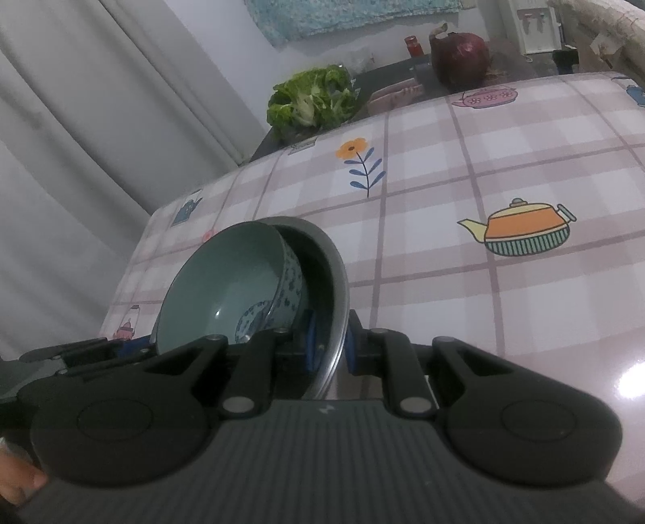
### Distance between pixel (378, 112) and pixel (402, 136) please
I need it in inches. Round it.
8 in

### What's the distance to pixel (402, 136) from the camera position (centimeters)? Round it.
28 cm

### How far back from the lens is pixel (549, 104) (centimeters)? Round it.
21 cm

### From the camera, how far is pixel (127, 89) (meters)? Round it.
1.13 m

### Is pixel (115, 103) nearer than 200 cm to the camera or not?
Yes

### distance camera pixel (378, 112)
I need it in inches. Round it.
18 in

